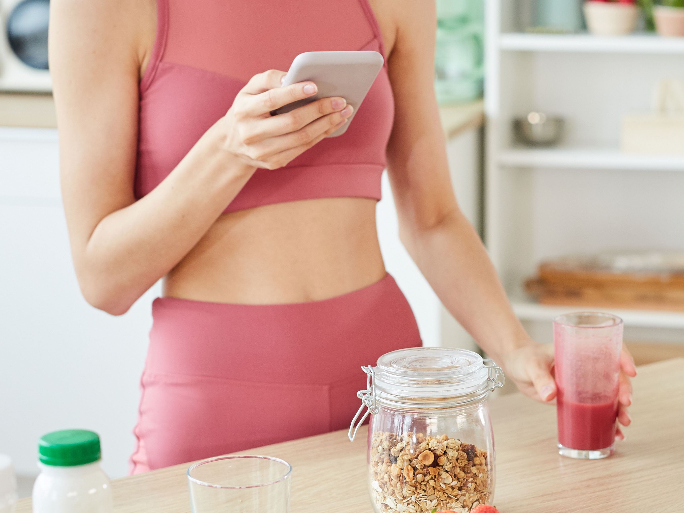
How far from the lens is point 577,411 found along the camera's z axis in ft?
4.08

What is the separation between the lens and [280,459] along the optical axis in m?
1.21

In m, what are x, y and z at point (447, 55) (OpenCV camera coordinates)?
(0.27, -0.52, 3.17)

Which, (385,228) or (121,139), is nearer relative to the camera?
(121,139)

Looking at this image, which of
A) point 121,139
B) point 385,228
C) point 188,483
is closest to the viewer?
point 188,483

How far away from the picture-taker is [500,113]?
10.3 ft

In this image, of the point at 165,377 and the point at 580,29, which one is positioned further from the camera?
the point at 580,29

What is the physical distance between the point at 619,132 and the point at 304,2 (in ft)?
6.74

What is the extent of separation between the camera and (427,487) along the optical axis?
3.47ft

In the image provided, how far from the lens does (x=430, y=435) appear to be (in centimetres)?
106

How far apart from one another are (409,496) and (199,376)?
0.41m

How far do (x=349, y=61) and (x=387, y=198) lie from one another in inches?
69.2

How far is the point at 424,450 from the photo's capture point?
3.46 ft

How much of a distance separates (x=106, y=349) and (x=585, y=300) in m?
1.20

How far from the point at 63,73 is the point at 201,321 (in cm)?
31

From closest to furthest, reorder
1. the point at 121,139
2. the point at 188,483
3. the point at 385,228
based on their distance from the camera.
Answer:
the point at 188,483 < the point at 121,139 < the point at 385,228

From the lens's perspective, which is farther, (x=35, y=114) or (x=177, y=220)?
(x=35, y=114)

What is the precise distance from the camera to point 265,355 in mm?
1397

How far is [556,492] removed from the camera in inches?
46.1

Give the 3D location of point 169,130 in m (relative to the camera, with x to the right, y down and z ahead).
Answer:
(-0.19, -0.14, 1.37)

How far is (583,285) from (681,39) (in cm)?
68

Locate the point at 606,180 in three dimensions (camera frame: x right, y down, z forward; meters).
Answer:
(0.73, -0.21, 3.34)

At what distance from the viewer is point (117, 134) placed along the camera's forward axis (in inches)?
52.6
